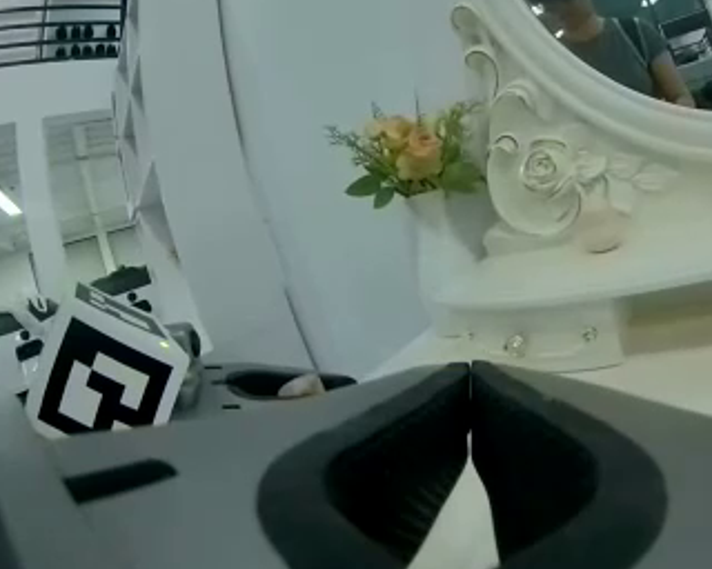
farther from viewpoint pixel [459, 507] vs pixel [357, 327] - Pixel [357, 327].
pixel [357, 327] to pixel [332, 165] dist - 36.6 cm.
which farther pixel [688, 34] or pixel [332, 165] - Pixel [332, 165].
pixel [588, 58] depth estimate - 22.7 cm.
depth to pixel [586, 218] - 27.2 cm.
pixel [459, 507] to pixel [606, 245] dist - 25.9 cm.
